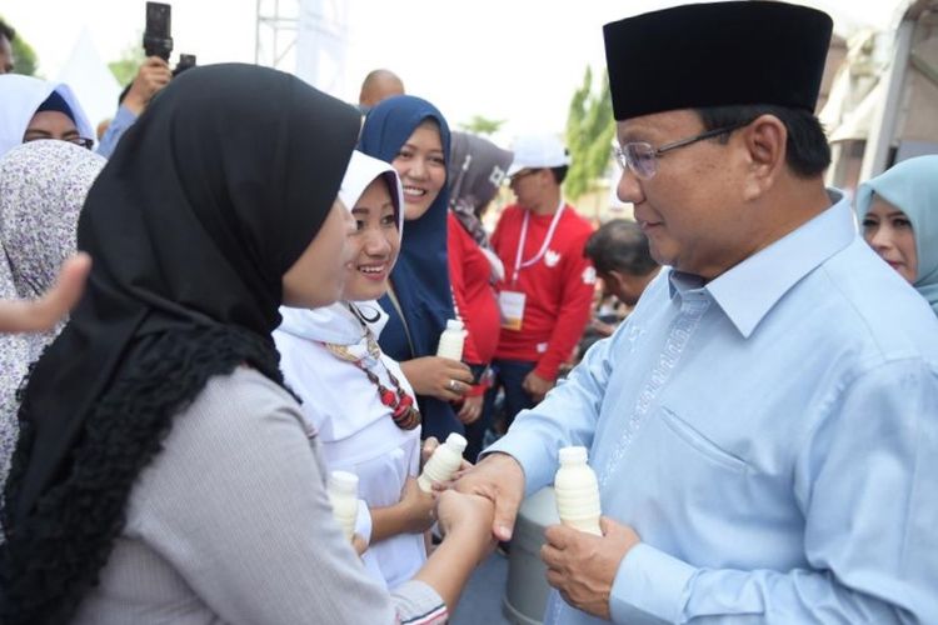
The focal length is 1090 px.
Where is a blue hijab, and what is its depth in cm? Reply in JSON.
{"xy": [415, 255], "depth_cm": 202.6}
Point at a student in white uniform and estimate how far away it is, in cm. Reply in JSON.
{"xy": [364, 380], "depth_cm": 157.2}
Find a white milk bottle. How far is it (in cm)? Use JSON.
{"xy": [577, 491], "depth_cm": 126.3}
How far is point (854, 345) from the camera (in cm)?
117.7
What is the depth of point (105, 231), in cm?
108.2
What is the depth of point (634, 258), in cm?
247.4
